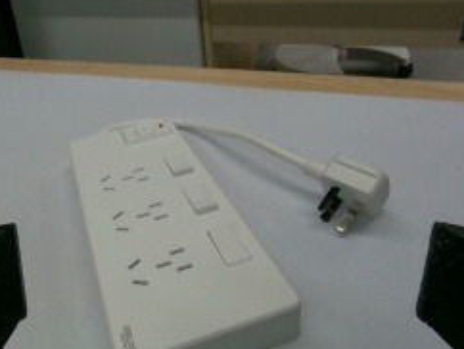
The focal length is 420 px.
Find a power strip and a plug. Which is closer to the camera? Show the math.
Power strip: pixel (204, 303), depth ≈ 19.1 cm
Plug: pixel (355, 183), depth ≈ 23.8 cm
Depths: 19.1 < 23.8
Closer to the camera: power strip
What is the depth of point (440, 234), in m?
0.085
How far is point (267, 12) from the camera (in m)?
1.370
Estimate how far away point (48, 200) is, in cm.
31.3
